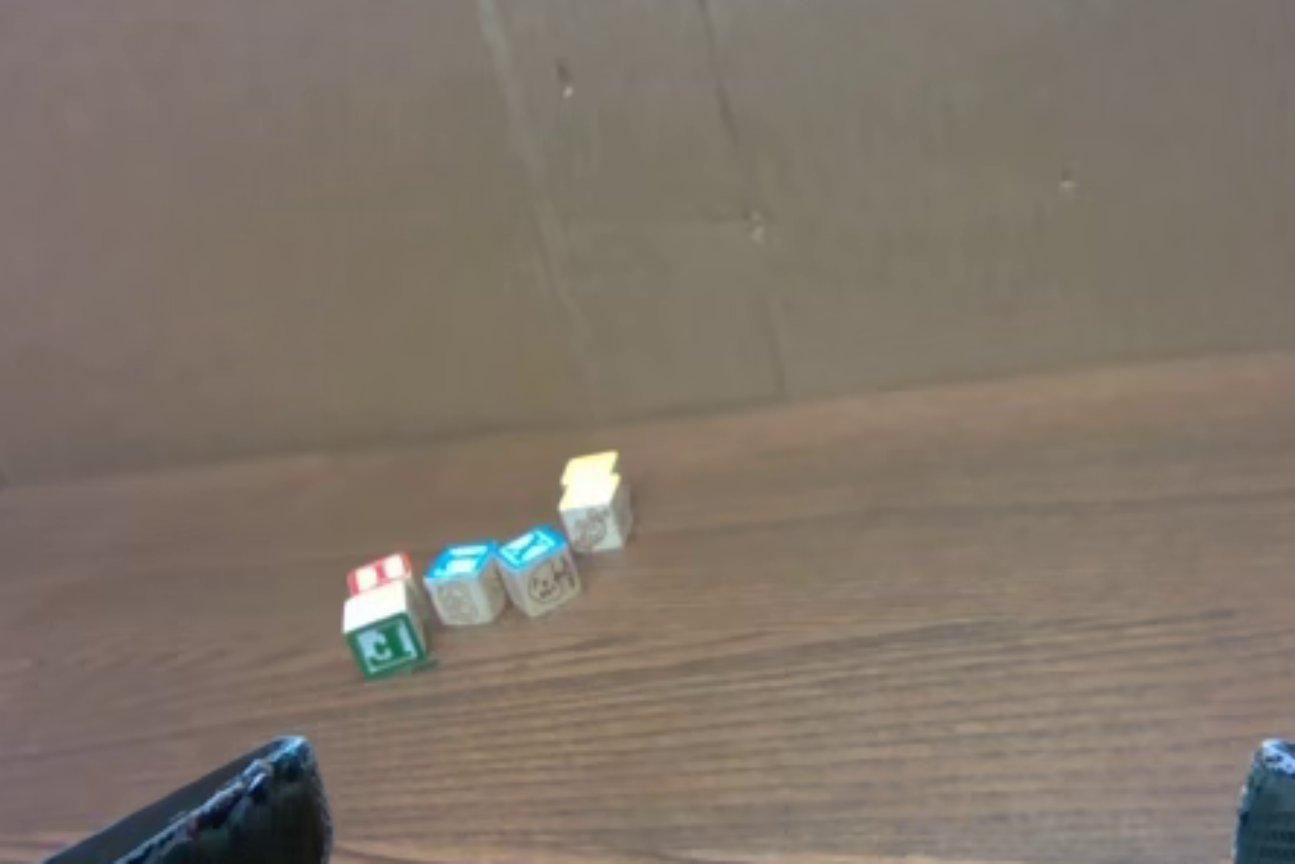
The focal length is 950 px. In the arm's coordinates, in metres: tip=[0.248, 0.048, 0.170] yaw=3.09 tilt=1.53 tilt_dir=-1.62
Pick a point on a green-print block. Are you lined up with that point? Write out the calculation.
Green-print block: at (386, 643)
Going straight down, the gripper lands: below the picture
Offset right in the picture ≈ -0.227 m
Offset up in the picture ≈ 0.290 m
Picture right, in the arm's axes = (cos(yaw), sin(yaw)) = (cos(3.09), sin(3.09)) = (-0.999, 0.052)
Picture up, in the arm's axes = (-sin(yaw), cos(yaw)) = (-0.052, -0.999)
Move = offset right * picture right + offset up * picture up = -0.227 * (-0.999, 0.052) + 0.290 * (-0.052, -0.999) = (0.212, -0.302) m
Goal = tip + move = (0.248, 0.048) + (0.212, -0.302) = (0.460, -0.254) m
Length of the move = sqrt(0.212^2 + (-0.302)^2) = 0.369 m
Lined up (within 0.02 m)? 0.369 >= 0.02, so no
